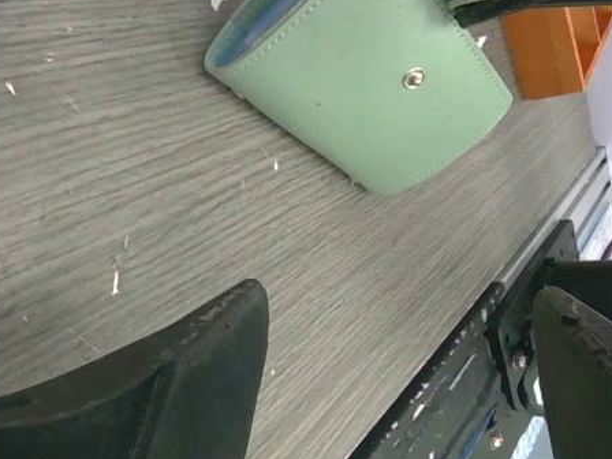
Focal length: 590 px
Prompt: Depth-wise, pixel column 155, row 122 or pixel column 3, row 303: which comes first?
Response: It looks like pixel column 3, row 303 is nearer.

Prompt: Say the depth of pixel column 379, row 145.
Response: The camera is 9.4 in from pixel column 379, row 145.

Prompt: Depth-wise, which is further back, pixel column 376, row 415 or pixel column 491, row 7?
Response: The farther one is pixel column 376, row 415.

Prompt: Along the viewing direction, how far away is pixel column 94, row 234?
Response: The depth is 7.0 in.

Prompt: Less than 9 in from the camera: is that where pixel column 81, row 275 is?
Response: Yes.

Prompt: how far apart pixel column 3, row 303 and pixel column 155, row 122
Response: The distance is about 2.7 in.

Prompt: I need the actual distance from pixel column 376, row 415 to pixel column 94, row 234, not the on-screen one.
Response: The distance is about 6.2 in.

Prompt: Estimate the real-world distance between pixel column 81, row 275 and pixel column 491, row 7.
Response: That's roughly 5.8 in.

